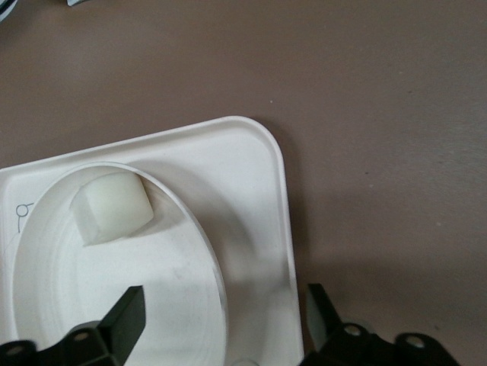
Should the camera swing left or right to carry the bun away from the centre of the view?
right
To put the bun at the image centre by sliding the object itself, should it move right or left?
right
